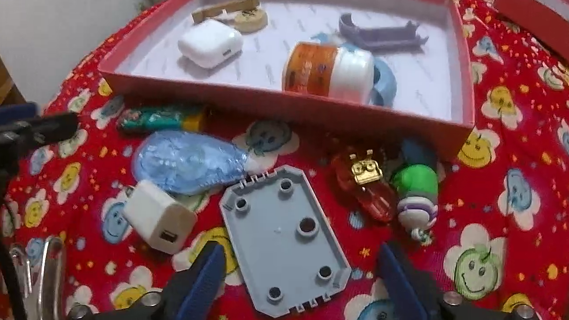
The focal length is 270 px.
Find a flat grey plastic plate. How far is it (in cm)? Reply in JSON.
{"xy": [285, 244], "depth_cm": 12.3}
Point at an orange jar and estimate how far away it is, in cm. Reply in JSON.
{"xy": [329, 72], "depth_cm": 12.6}
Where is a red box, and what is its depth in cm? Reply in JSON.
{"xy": [285, 109], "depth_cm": 14.4}
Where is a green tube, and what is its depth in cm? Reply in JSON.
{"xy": [161, 118], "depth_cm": 16.3}
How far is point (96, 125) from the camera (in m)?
0.188
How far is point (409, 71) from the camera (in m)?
0.173
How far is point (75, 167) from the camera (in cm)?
17.0
